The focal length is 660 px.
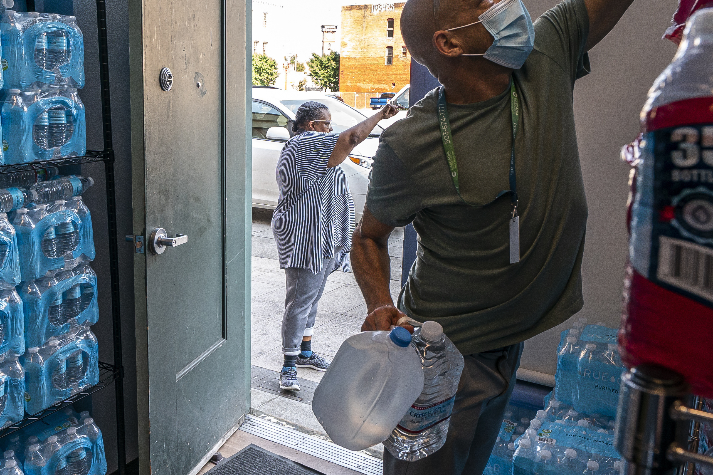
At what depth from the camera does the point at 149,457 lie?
2.45 m

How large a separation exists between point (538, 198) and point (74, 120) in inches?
57.8

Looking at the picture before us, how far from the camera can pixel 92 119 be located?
2445 millimetres

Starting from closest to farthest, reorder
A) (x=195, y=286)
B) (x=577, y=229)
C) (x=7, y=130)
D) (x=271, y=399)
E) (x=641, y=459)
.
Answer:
1. (x=641, y=459)
2. (x=577, y=229)
3. (x=7, y=130)
4. (x=195, y=286)
5. (x=271, y=399)

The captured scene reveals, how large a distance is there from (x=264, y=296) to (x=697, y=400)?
4.68 m

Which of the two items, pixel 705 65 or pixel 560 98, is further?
pixel 560 98

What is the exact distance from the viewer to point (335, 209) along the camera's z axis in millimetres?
3801

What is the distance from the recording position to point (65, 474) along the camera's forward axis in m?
2.20

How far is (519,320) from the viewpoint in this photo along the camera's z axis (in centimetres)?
167

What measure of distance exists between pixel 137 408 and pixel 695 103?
7.92 ft

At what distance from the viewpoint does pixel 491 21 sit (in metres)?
1.54

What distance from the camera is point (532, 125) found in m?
1.58

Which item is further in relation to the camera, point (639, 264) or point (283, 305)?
point (283, 305)

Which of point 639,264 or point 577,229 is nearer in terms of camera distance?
point 639,264

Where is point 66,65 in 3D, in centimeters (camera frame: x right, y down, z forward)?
(-92, -55, 205)

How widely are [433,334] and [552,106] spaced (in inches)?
25.1

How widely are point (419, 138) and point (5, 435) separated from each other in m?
1.54

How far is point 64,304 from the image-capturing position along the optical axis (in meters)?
2.17

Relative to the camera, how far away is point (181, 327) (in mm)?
2599

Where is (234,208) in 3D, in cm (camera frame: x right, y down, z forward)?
(-56, -13, 299)

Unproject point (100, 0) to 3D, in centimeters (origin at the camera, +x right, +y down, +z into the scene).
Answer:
(-84, -77, 210)

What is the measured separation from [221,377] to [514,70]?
1.97 meters

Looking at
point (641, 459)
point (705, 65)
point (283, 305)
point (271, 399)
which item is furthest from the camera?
point (283, 305)
